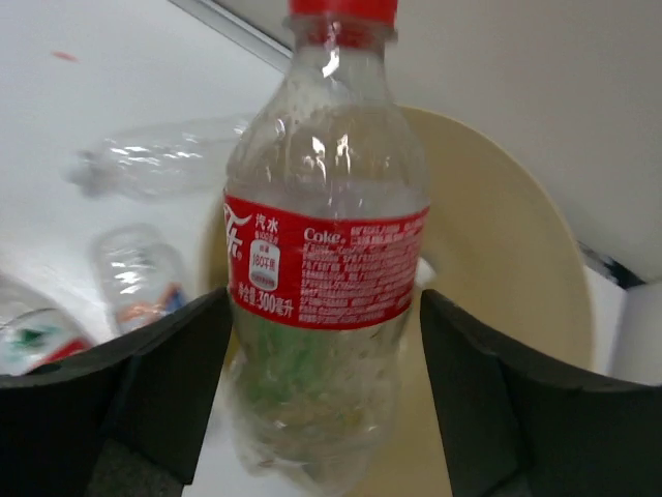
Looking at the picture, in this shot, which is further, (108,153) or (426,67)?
(426,67)

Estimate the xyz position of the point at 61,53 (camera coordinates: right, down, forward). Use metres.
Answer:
(-0.333, -0.230, 0.480)

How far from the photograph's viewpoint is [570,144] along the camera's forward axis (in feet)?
1.57

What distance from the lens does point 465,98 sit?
0.50 meters

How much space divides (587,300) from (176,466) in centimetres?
24.8

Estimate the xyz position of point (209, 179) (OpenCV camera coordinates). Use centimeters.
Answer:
(-15.0, -7.6, 46.6)

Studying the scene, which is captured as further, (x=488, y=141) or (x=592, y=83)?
(x=592, y=83)

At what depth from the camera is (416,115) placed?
0.27m

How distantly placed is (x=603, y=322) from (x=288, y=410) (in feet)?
1.81

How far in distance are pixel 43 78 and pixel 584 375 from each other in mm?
591

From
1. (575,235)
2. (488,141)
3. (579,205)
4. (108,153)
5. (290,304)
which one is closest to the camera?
(290,304)

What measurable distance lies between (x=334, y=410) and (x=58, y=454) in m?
0.10

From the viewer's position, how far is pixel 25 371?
0.32 m

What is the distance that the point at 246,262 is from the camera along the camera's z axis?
0.406ft

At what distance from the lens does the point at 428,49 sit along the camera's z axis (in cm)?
46.9

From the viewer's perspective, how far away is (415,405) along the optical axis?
1.118 ft

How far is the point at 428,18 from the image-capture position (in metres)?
0.44
